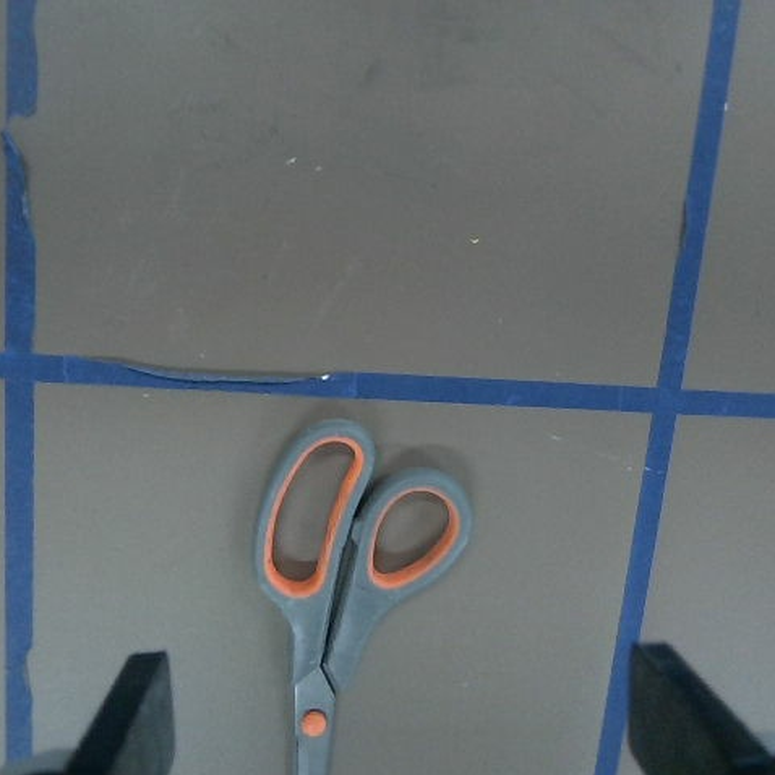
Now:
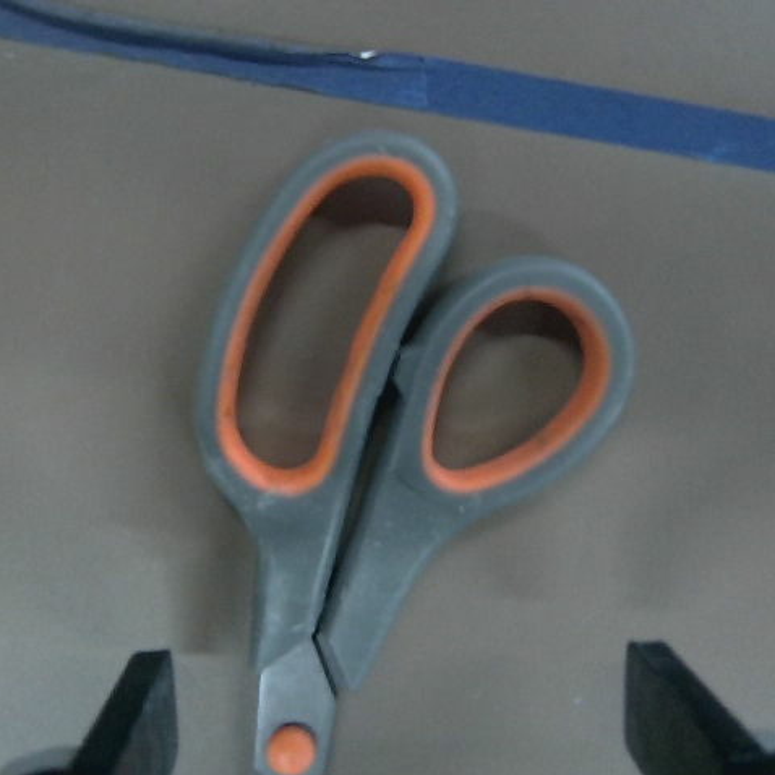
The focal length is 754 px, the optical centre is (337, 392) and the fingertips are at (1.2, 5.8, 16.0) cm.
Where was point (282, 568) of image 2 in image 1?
[301, 633]
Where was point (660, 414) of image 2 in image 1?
[491, 537]
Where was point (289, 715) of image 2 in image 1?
[311, 706]
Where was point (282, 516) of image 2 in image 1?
[300, 608]
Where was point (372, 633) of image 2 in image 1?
[350, 661]
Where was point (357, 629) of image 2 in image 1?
[342, 660]
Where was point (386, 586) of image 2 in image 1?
[355, 637]
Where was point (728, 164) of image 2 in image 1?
[517, 406]
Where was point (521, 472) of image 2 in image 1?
[418, 576]
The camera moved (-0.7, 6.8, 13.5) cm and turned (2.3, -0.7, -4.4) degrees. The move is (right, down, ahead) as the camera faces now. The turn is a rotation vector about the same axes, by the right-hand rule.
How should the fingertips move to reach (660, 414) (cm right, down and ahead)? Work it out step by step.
In image 1: (491, 537)
Lens distortion: small
Corrected for the turn = (491, 537) rotated by (-2.3, 0.7, 4.4) degrees = (489, 581)
Parallax in x = 489 - 660 = -171 px
Pixels from centre = 489 - 337 = 152 px
Depth = (focal length · move right - pixels from centre · move ahead) / parallax = (754 · (-0.7) - 152 · 13.5) / (-171) = (-527.8 - 2052) / (-171) = -2579.8 / (-171) = 15.1 cm
Right of the camera = (x - centre x) · depth / focal length = (660 - 337) · 15.1 / 754 = 6.5 cm
Down from the camera = (y - centre y) · depth / focal length = (414 - 392) · 15.1 / 754 = 0.4 cm
From the fingertips = (right, down, depth) - fingertips = (6.5, 0.4, 15.1) - (1.2, 5.8, 16.0) = (5.3, -5.4, -0.9) cm
If I closed now, would that point be between the fingertips? no
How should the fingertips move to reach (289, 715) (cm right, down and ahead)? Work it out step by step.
In image 1: (311, 706)
Lens distortion: small, but the shift is too small to rely on once the turn is undone
Estimated depth ≈ 15.2 cm
Right of the camera = (x - centre x) · depth / focal length = (289 - 337) · 15.2 / 754 = -1.0 cm
Down from the camera = (y - centre y) · depth / focal length = (715 - 392) · 15.2 / 754 = 6.5 cm
From the fingertips = (right, down, depth) - fingertips = (-1.0, 6.5, 15.2) - (1.2, 5.8, 16.0) = (-2.2, 0.7, -0.8) cm
If I closed now, would that point be between the fingertips? maybe
